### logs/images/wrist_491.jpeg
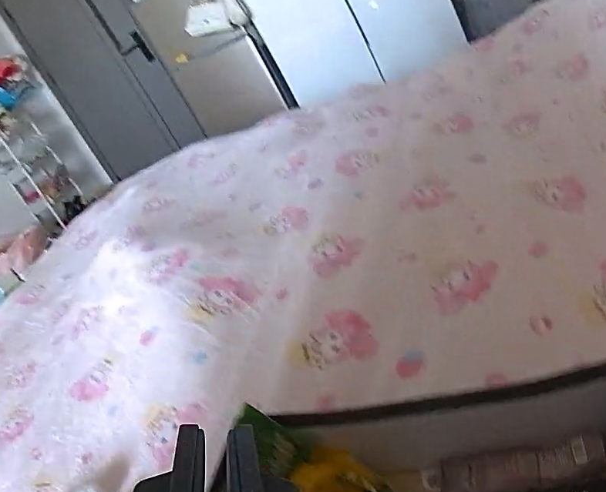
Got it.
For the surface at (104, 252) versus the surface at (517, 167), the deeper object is the surface at (104, 252).
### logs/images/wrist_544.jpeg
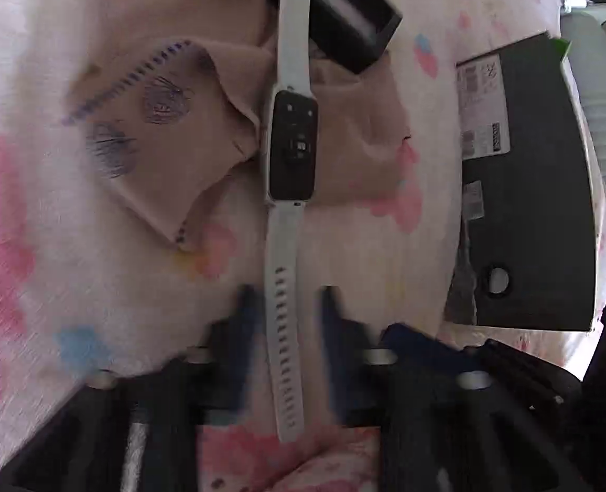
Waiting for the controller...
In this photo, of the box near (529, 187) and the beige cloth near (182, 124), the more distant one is the box.
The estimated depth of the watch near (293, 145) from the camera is 105 millimeters.
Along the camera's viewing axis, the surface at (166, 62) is 77 millimeters out.
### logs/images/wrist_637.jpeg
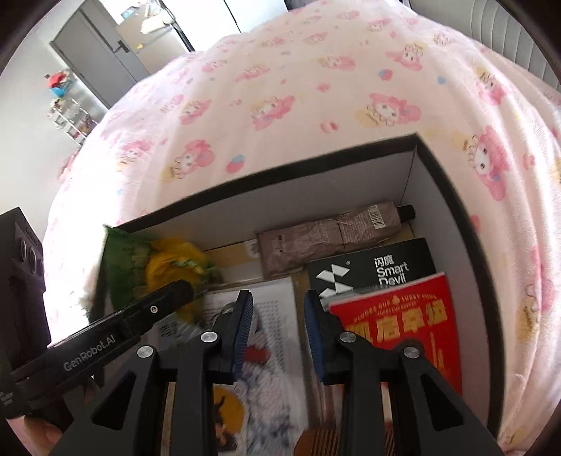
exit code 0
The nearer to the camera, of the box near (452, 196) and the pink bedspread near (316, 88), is the box.
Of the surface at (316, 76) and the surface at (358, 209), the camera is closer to the surface at (358, 209).
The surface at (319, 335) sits 77 millimeters from the camera.
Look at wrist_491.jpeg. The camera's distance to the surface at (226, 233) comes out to 805 millimeters.
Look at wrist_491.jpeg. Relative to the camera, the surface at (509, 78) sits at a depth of 838 millimeters.
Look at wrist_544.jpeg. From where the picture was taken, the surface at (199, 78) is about 84 millimeters away.
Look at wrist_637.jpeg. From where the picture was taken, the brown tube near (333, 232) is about 173 millimeters away.
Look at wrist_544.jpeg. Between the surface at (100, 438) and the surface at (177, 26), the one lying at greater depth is the surface at (177, 26).
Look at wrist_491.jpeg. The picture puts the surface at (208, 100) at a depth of 2149 millimeters.
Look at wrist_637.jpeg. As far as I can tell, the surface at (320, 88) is 292 millimeters from the camera.
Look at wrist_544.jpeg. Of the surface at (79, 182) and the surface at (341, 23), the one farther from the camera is the surface at (341, 23).
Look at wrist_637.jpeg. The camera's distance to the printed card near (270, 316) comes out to 162 millimeters.
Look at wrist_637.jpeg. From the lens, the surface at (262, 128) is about 298 millimeters away.
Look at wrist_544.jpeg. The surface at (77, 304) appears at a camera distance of 71 millimeters.
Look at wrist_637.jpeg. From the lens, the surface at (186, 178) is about 304 millimeters away.
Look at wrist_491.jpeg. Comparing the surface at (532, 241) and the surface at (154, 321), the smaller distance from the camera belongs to the surface at (532, 241).
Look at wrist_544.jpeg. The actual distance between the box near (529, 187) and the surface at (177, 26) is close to 240 millimeters.
